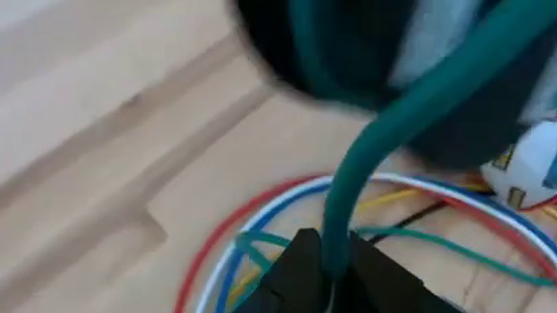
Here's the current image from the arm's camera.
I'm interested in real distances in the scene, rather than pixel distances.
Measured point to point, pixel x=33, y=270 and pixel x=324, y=291 are 224 mm apart.
Pixel x=183, y=168 is at a depth of 286 mm.
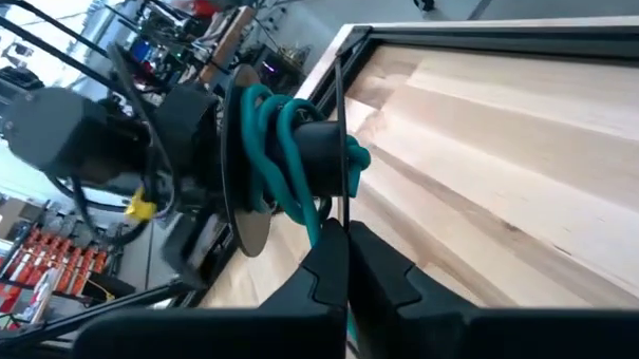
Measured point to point, pixel x=458, y=83 and pixel x=572, y=70 are 110 mm apart.
Pixel x=38, y=261 is at a depth of 3801 mm.
